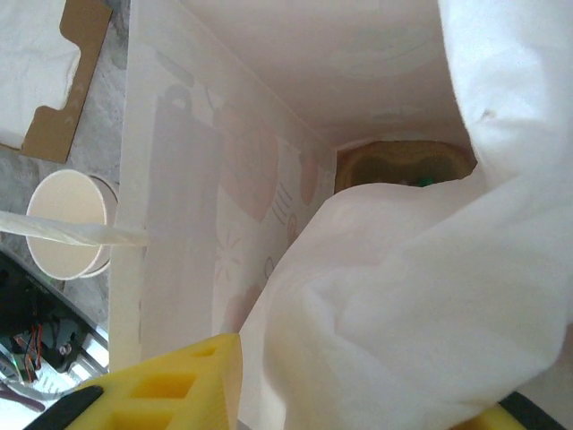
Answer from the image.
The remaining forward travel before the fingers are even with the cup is 8.0 in.
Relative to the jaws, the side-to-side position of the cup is 7.2 in to the left.
